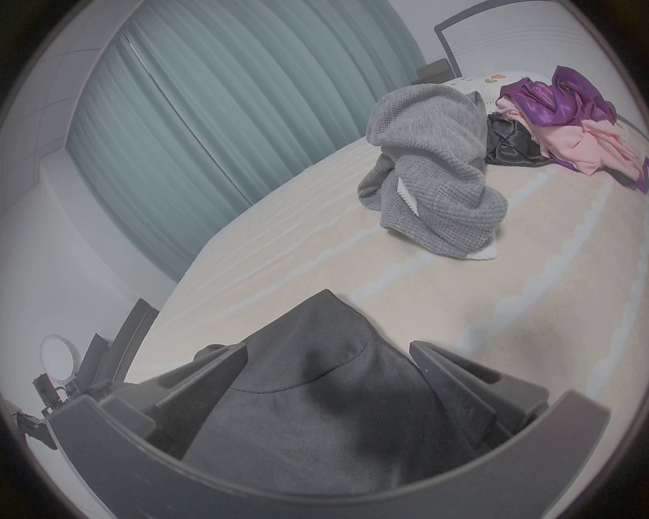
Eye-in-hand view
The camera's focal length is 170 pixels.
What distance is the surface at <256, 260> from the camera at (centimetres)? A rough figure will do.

33cm.

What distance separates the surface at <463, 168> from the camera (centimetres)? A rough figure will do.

10cm.

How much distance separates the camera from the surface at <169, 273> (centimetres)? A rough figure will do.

182cm.

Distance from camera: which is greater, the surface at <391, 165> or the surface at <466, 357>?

The surface at <391, 165>.

